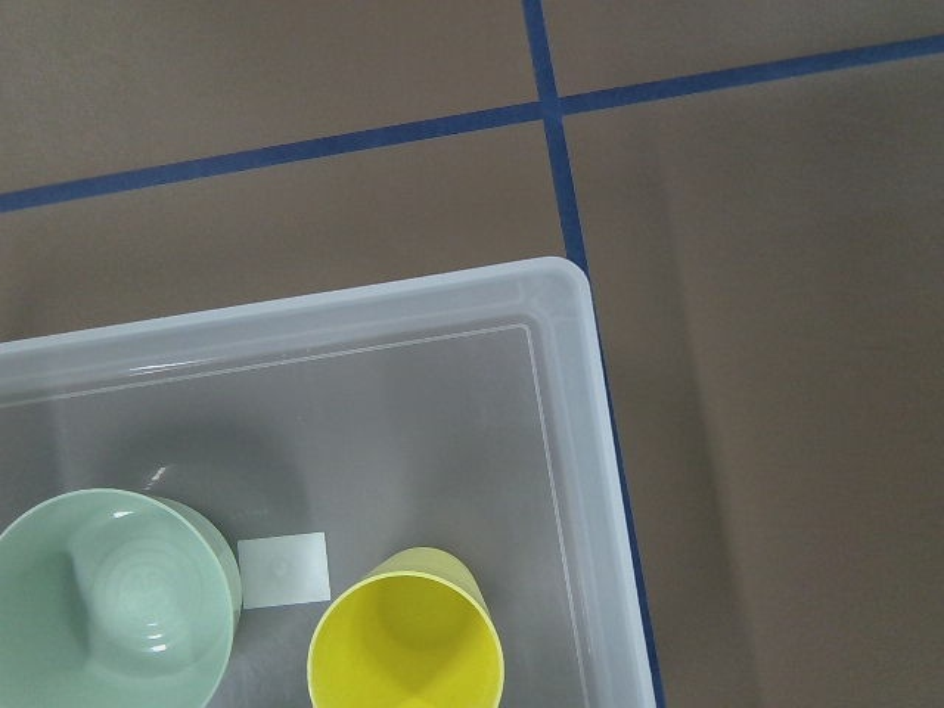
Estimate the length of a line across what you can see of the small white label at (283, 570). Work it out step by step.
Physical size ≈ 3.4 cm
Endpoints: (280, 537), (287, 603)
Apparent size = √((287 - 280)² + (603 - 537)²) = 66 px
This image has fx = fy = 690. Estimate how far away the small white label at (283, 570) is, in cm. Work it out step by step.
Distance from the camera = focal length · physical size / apparent size = 690 · 3.4 / 66 = 35.5 cm
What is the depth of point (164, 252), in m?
0.361
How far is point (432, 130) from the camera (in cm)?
36.3
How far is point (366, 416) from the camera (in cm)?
35.7
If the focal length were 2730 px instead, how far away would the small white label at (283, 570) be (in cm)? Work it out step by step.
Distance from the camera = focal length · physical size / apparent size = 2730 · 3.4 / 66 = 140.6 cm
